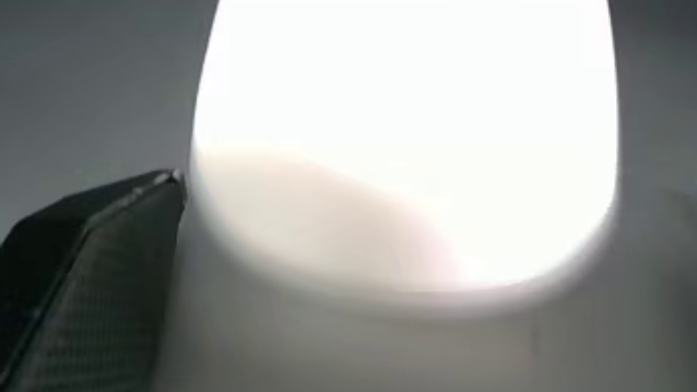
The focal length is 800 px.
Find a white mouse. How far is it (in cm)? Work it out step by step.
Position in the image: (404, 119)
Endpoints: (210, 40), (617, 101)
Size in the image = √((617 - 210)² + (101 - 40)²) = 412 px
Physical size ≈ 5.4 cm
Depth = focal length · physical size / size in the image = 800 · 5.4 / 412 = 10.5 cm
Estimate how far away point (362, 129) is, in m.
0.09
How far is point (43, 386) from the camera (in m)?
0.06
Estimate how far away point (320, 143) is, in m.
0.09
